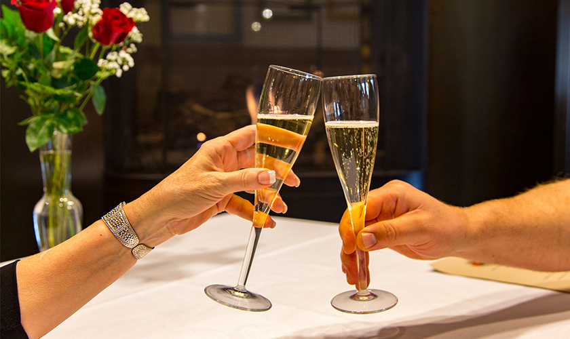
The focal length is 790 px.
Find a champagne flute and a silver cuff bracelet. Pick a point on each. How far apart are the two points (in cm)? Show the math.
Champagne flute: at (277, 156), depth ≈ 80.9 cm
Silver cuff bracelet: at (125, 231), depth ≈ 80.8 cm
Offset across the image ≈ 17.4 cm
Depth offset = 80.9 - 80.8 = 0.1 cm
Distance = sqrt(offset across the image^2 + depth offset^2) = sqrt(17.4^2 + 0.1^2) = 17.4 cm
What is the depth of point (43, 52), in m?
1.12
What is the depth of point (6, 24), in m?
1.11
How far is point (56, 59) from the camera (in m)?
1.14
